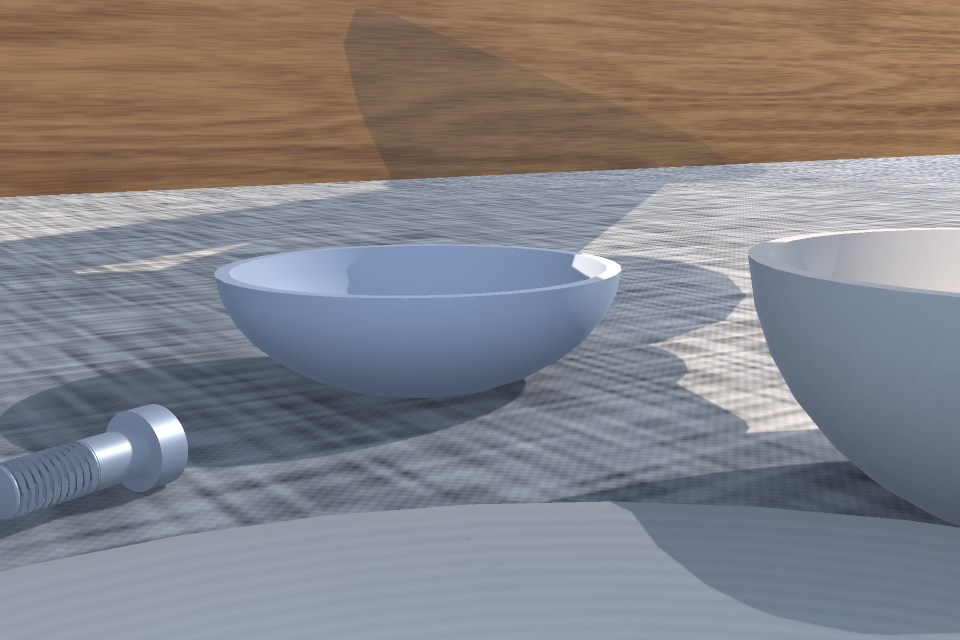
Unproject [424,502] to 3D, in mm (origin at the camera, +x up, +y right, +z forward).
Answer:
(-27, -8, 180)

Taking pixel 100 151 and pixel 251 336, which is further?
pixel 100 151

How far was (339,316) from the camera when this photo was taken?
0.721ft

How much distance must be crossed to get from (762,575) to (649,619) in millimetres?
13

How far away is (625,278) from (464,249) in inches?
4.86

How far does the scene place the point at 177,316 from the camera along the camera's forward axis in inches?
13.37

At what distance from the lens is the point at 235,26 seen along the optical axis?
2.806ft

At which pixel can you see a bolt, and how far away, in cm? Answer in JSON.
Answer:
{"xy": [97, 462], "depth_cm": 17.5}

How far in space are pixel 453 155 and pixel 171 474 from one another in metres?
0.80

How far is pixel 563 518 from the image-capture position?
0.13 m

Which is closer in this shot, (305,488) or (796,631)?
(796,631)

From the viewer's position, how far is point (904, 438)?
0.15 m

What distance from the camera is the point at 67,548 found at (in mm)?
162

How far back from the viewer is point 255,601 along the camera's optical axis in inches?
4.46

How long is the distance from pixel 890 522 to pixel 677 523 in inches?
0.85

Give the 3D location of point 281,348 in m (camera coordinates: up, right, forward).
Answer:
(-0.005, -0.037, 0.233)

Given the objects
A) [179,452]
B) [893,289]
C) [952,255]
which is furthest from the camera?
[952,255]

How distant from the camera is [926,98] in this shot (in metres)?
1.27
